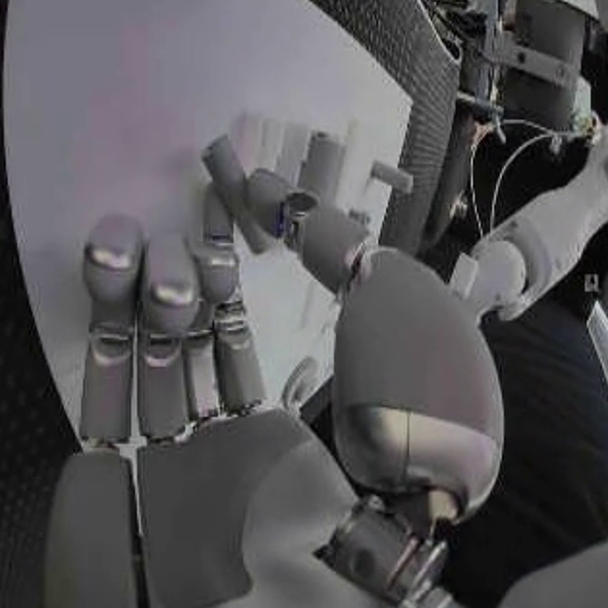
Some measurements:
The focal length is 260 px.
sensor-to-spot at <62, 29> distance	4.1 cm
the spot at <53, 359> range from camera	8.7 cm
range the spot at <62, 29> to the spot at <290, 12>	11.7 cm
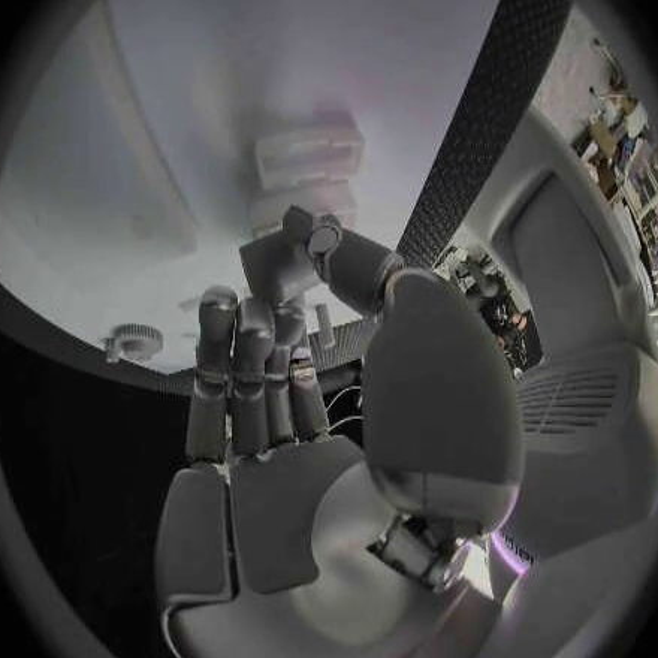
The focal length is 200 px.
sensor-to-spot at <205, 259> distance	13.1 cm
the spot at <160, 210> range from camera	8.6 cm
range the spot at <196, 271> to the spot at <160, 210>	5.5 cm
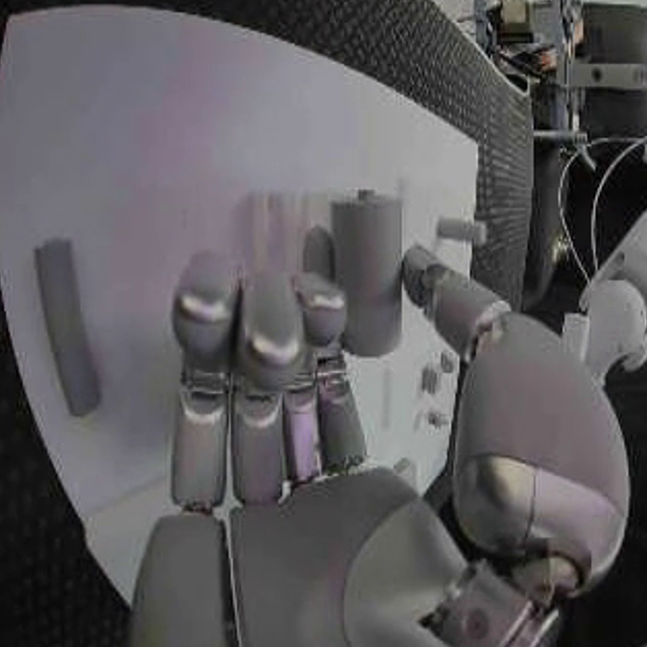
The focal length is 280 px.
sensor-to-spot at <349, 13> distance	13.1 cm
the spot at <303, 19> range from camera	11.7 cm
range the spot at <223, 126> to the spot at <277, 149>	2.8 cm
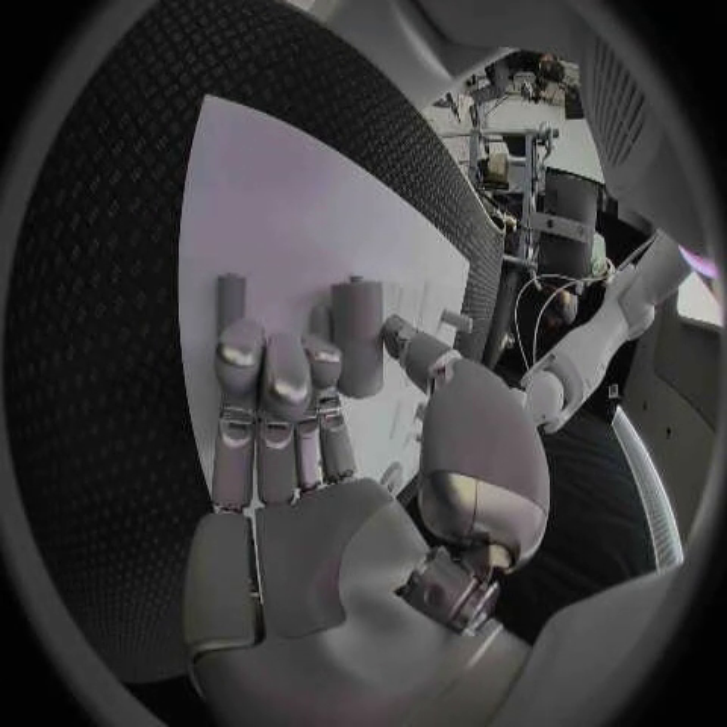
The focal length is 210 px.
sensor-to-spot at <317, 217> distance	11.2 cm
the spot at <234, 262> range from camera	8.8 cm
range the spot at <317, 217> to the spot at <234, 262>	5.4 cm
